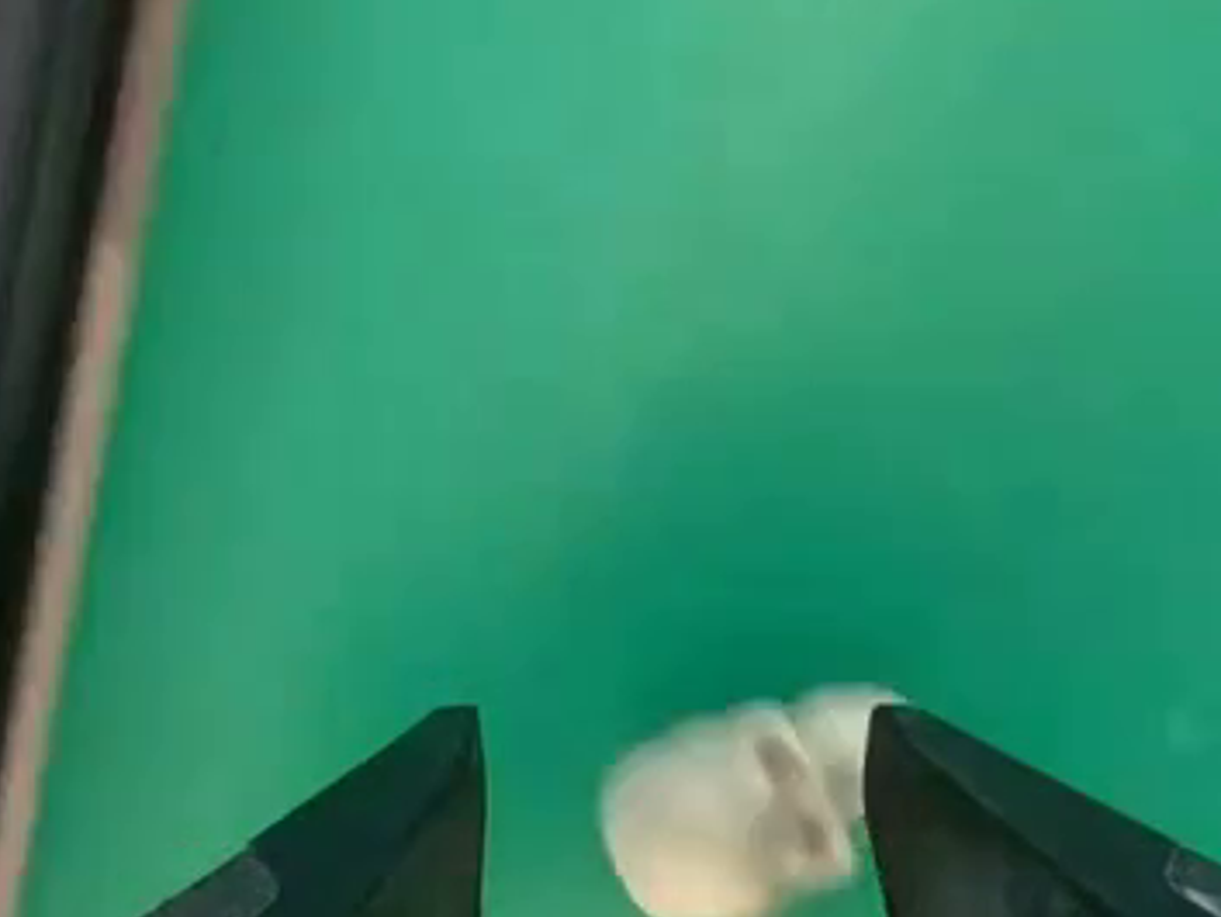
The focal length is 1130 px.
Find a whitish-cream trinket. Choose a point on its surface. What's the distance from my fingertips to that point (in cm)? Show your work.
Where the fingertips would meet: at (675, 764), depth ~ 11.0 cm
Whitish-cream trinket: at (741, 811), depth ~ 11.2 cm
Forward = object depth - fingertip depth = 11.2 - 11.0 = 0.2 cm
Right of the fingertips ~ 0.7 cm
Down from the fingertips ~ 0.5 cm
Straight-line distance = sqrt(forward**2 + right**2 + down**2) = sqrt(0.2**2 + 0.7**2 + 0.5**2) = 0.9 cm
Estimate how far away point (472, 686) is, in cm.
12.5
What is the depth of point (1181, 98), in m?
0.113
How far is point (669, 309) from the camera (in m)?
0.121
